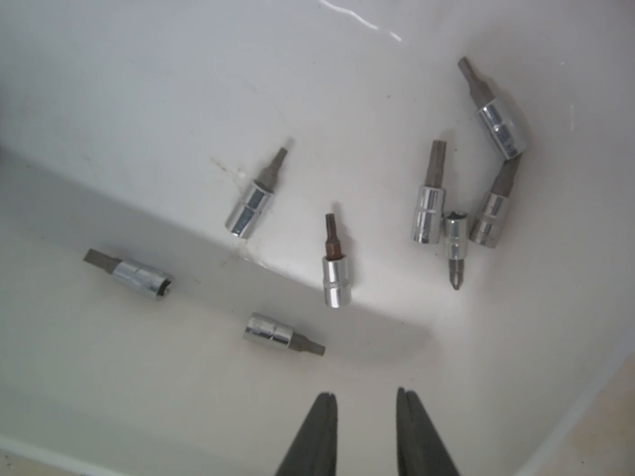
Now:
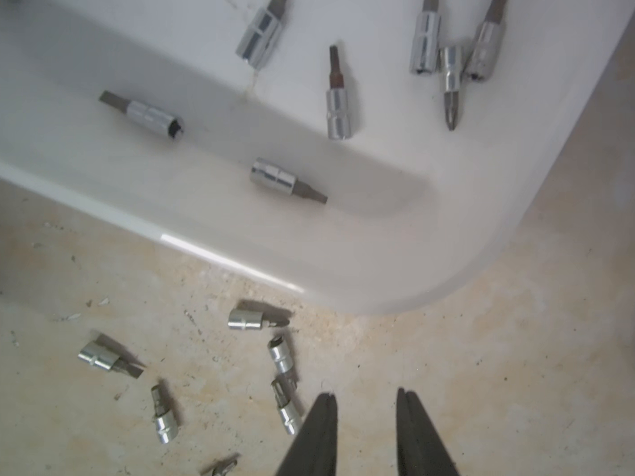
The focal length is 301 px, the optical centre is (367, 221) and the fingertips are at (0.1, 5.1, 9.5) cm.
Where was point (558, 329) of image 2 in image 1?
[564, 462]
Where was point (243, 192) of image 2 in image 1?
[235, 347]
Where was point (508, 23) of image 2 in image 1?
[519, 191]
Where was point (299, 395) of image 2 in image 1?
out of view
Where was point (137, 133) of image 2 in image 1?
[124, 296]
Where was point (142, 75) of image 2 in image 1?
[128, 232]
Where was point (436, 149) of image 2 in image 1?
[439, 303]
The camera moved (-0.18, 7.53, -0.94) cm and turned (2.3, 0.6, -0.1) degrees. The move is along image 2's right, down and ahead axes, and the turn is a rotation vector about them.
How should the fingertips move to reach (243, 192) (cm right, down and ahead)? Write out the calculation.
Same point in image 1: (235, 347)
Lens distortion: small
With the camera's turn undone = (235, 347) rotated by (-2.3, -0.6, 0.1) degrees = (229, 362)
Shift in y = 362 - 192 = 170 px
Pixels from centre = 362 - 221 = 141 px
Depth = (focal length * move down - pixels from centre * move ahead) / shift = (301 * 7.53 - 141 * (-0.94)) / 170 = (2266.53 - (-132.54)) / 170 = 2399.07 / 170 = 14.1 cm
Right of the camera = (x - centre x) * depth / focal length = (243 - 367) * 14.1 / 301 = -5.8 cm
Down from the camera = (y - centre y) * depth / focal length = (192 - 221) * 14.1 / 301 = -1.4 cm
Offset = (right, down, depth) - fingertips = (-5.8, -1.4, 14.1) - (0.1, 5.1, 9.5) = (-5.9, -6.5, 4.6) cm
Would closing now pinch that exact spot? no
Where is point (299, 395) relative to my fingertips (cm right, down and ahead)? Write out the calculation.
Same point in image 1: out of view, so can't triangulate
Estimated depth ~ 19.1 cm
Right of the camera ~ -4.3 cm
Down from the camera ~ 10.3 cm
Offset = (right, down, depth) - fingertips = (-4.3, 10.3, 19.1) - (0.1, 5.1, 9.5) = (-4.4, 5.2, 9.6) cm
Would closing now pinch that exact spot? no
